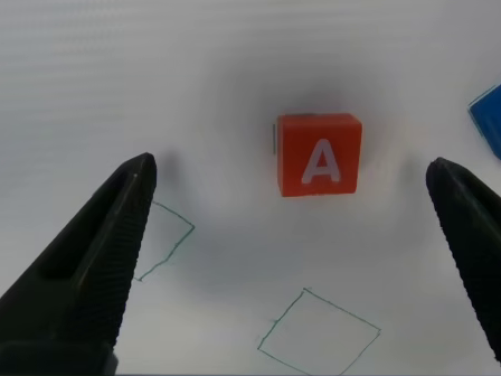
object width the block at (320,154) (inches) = 1.2
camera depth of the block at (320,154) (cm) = 13.4
